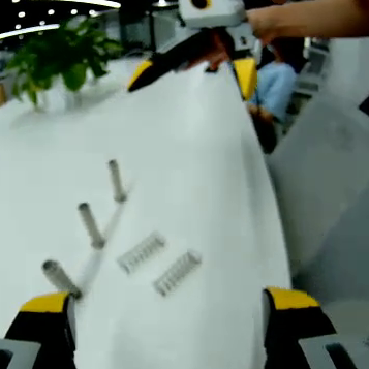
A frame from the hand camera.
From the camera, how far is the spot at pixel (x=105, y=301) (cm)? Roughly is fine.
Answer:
17 centimetres
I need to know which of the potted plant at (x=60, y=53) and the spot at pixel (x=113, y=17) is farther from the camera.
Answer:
The spot at pixel (x=113, y=17)
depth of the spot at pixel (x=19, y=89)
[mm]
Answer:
546 millimetres
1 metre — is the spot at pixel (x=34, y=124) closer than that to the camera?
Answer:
Yep
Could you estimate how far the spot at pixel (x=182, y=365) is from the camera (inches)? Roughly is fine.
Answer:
5 inches
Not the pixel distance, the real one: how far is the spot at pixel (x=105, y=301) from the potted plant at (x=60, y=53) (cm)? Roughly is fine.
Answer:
63 centimetres
